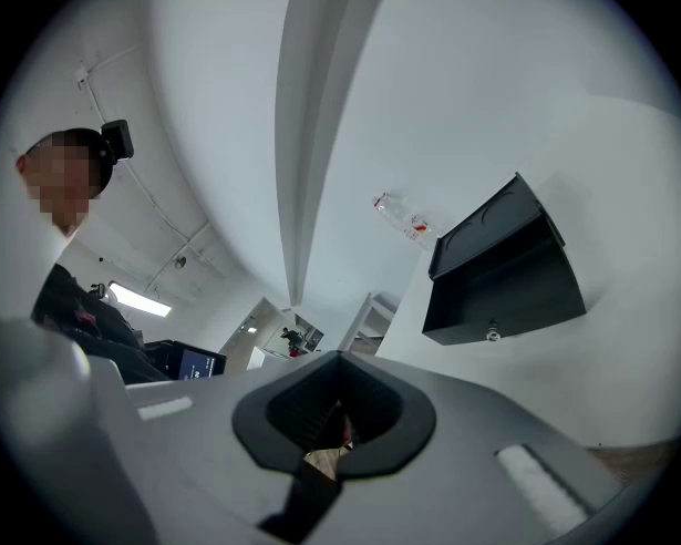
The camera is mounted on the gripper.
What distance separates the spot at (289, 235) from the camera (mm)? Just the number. 1147
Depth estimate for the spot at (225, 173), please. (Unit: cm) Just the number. 83.9
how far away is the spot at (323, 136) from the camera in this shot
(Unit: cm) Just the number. 55.1
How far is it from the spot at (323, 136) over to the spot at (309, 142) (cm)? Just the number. 8.0
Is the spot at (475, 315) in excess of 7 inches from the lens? yes
